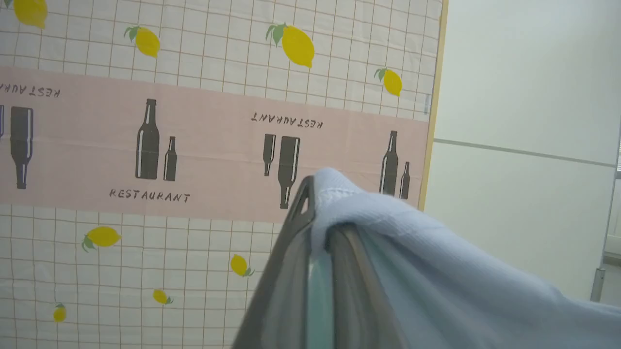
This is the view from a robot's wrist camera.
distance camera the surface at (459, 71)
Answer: I'd estimate 63.3 centimetres.
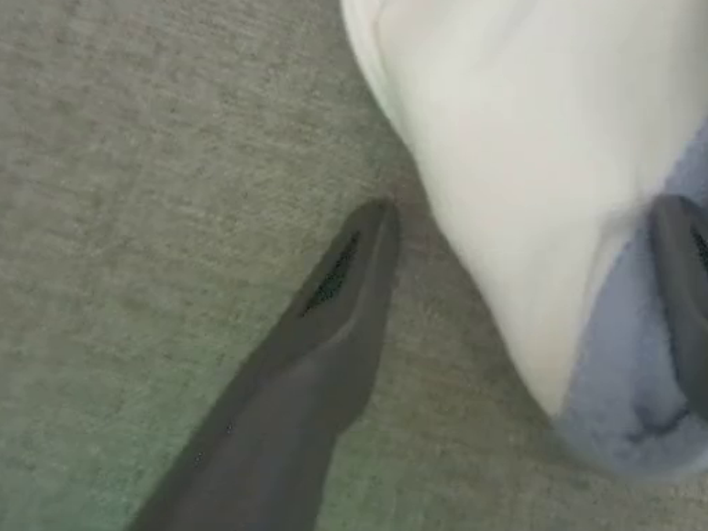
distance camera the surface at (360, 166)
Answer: I'd estimate 10.2 centimetres.
